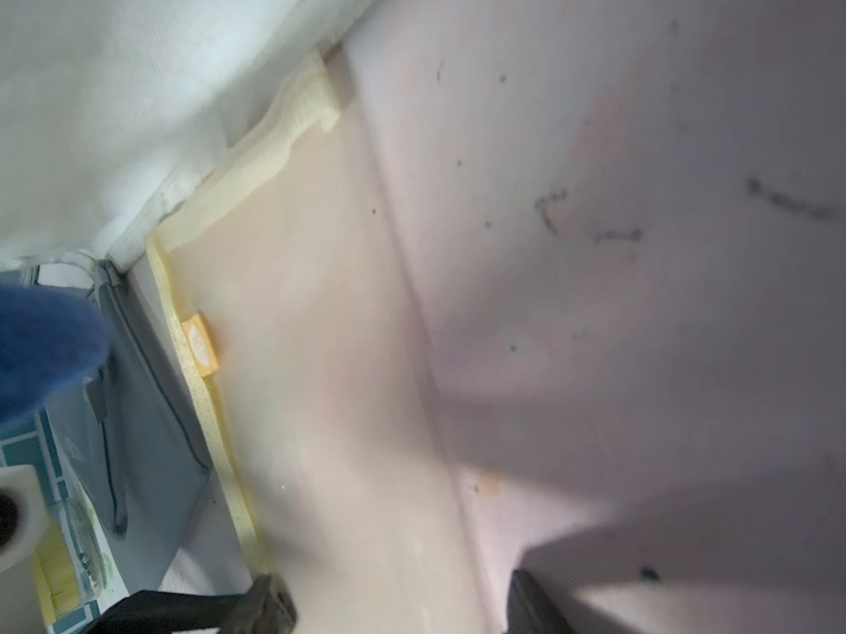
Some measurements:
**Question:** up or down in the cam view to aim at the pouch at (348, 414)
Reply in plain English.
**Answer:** Up, in the camera frame.

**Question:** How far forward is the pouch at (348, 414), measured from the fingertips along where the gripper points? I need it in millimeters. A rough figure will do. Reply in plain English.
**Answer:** Something like 34 mm.

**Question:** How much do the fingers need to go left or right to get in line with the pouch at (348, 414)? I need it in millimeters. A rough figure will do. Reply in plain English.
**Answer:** Something like 10 mm left.

